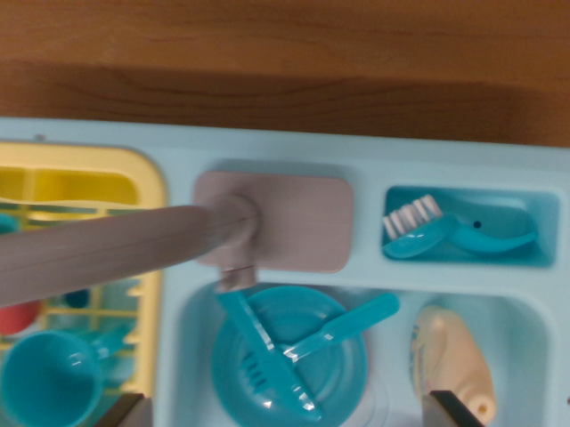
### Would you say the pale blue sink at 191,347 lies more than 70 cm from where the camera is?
No.

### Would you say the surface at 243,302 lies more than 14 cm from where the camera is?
Yes.

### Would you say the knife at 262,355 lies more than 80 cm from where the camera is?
No.

